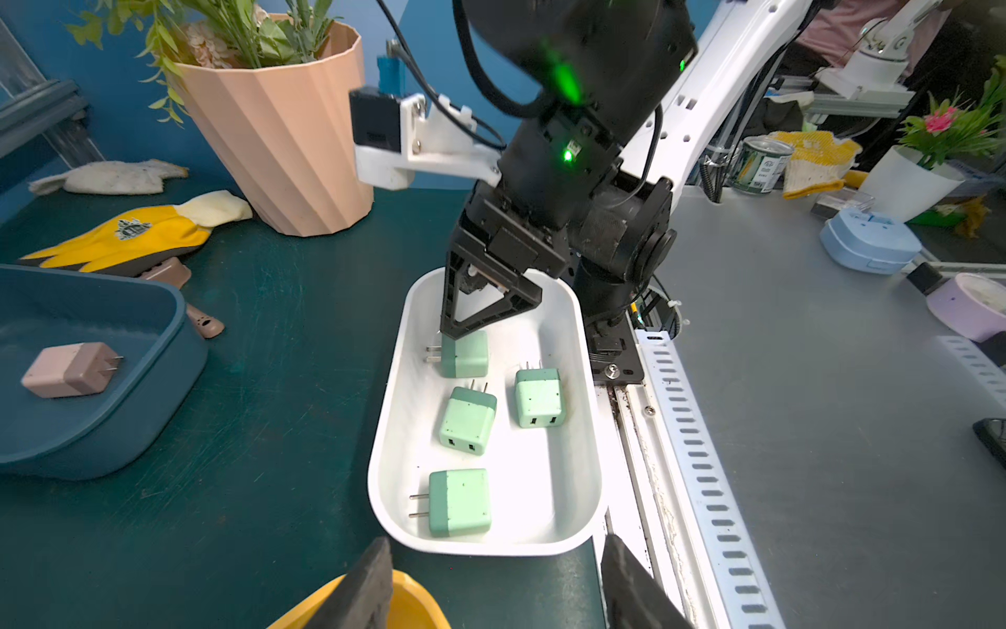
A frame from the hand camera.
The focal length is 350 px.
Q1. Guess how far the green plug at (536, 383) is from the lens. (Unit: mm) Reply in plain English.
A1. From the lens, the green plug at (536, 383) is about 310 mm away.

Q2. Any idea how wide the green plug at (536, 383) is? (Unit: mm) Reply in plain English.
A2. From the image, the width of the green plug at (536, 383) is estimated at 40 mm.

